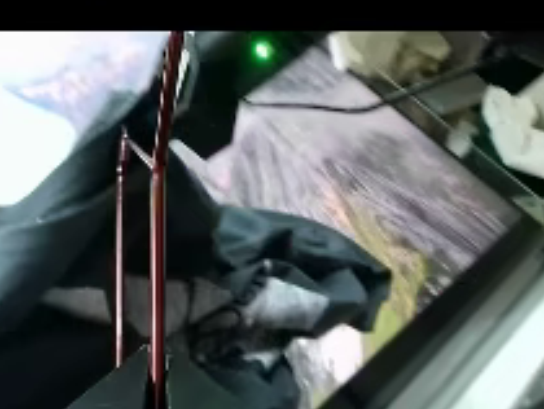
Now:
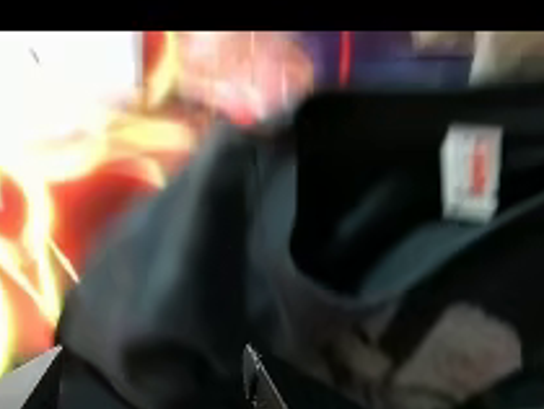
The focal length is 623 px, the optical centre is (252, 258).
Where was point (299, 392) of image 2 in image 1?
on the gripper
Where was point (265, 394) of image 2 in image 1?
on the gripper
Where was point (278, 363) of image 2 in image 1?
on the gripper
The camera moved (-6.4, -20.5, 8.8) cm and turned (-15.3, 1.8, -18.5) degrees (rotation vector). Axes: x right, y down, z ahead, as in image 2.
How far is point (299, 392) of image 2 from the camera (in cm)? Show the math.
Match in image 1: it moves with the camera, so can't triangulate
Estimated depth: about 12.9 cm
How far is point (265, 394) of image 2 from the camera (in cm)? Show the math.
Match in image 1: it moves with the camera, so can't triangulate
Estimated depth: about 14.1 cm
